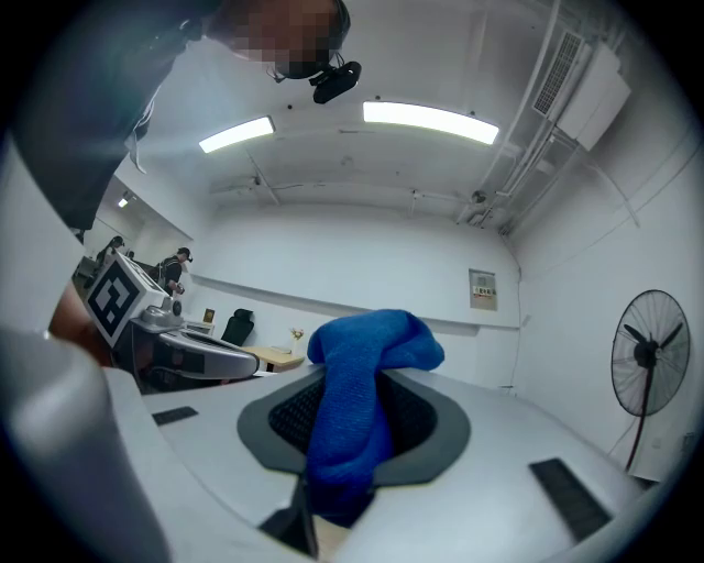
1. How much distance lies between the surface at column 487, row 315 and the blue cloth @ column 363, row 375, point to point? Round it. Spell it out.
Two hundred fifty centimetres
2. Find the depth of the blue cloth @ column 363, row 375. Round it. Spell it out.
Eight centimetres
3. Can you tell if the surface at column 441, row 251 is more than 100 centimetres away from the camera? (Y/N)
Y
4. Could you estimate how far the surface at column 487, row 315 is from the camera? Round it. Spell it out.
One hundred eighty-two centimetres
5. How far would I have to move to get from the surface at column 475, row 252 to the surface at column 359, row 207 in a straight line? Round it. Spell it out.
One hundred ninety centimetres
